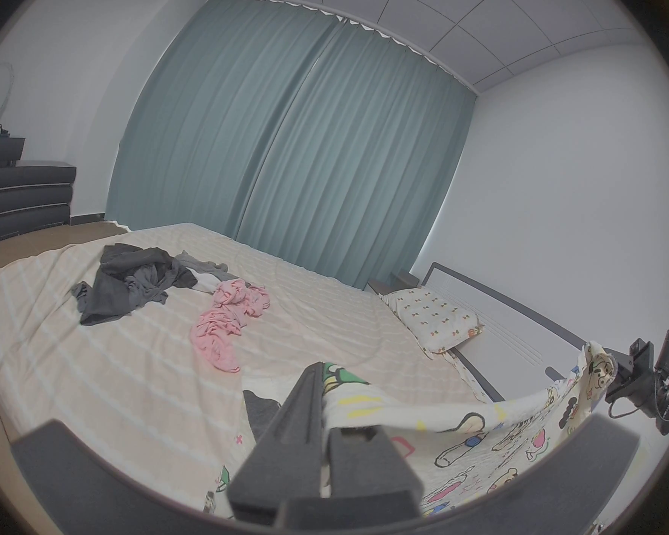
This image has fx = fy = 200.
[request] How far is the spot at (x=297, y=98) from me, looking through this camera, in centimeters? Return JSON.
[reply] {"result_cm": 131.1}
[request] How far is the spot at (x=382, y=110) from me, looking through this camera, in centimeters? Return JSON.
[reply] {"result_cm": 143.3}
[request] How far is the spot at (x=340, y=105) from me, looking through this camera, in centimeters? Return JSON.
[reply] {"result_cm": 138.0}
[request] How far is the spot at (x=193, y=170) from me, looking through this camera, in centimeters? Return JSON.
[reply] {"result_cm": 136.0}
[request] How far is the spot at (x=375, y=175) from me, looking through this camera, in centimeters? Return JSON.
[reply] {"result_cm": 159.4}
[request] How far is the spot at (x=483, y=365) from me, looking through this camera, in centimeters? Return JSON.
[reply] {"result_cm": 84.9}
